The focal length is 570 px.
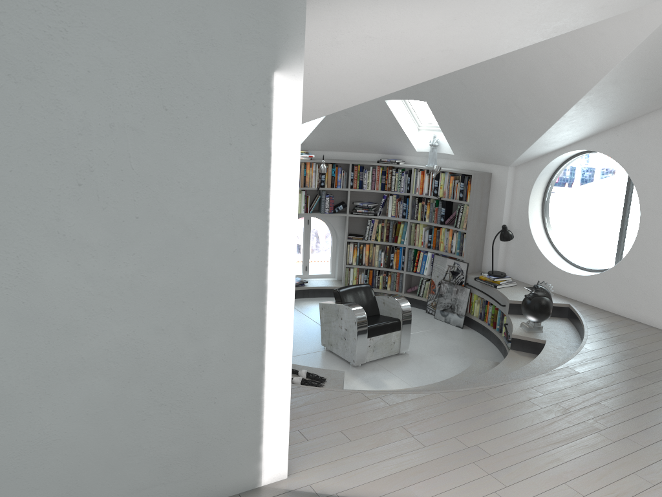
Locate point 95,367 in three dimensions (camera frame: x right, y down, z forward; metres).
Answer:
(-1.05, 0.61, 2.55)

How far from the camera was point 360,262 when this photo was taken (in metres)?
8.59

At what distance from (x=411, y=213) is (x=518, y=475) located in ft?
17.0

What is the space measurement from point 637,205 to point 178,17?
42.1 metres

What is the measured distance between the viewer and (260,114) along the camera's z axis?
272 cm

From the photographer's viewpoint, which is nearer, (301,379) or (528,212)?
(301,379)

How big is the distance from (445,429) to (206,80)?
2712mm

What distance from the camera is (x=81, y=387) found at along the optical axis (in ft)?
8.33

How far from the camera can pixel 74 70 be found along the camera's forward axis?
2276mm

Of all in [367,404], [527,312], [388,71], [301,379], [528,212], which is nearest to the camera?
[388,71]

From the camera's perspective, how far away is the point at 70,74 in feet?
7.45

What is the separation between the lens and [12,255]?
229cm

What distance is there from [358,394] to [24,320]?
253 cm

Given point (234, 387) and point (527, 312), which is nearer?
point (234, 387)

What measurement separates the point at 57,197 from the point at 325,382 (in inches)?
119

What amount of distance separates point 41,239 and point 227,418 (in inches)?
51.0

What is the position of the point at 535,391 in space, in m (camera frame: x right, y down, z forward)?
(1.59, 1.24, 4.45)

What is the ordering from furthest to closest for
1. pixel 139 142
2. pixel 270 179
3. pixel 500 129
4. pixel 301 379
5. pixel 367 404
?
1. pixel 500 129
2. pixel 301 379
3. pixel 367 404
4. pixel 270 179
5. pixel 139 142

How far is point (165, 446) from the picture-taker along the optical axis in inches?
110

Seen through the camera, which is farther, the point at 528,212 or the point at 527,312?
the point at 528,212

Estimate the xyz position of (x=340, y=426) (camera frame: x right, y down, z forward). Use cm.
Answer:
(6, 129, 381)

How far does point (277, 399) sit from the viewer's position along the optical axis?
3092 millimetres

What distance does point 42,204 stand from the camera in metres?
2.31
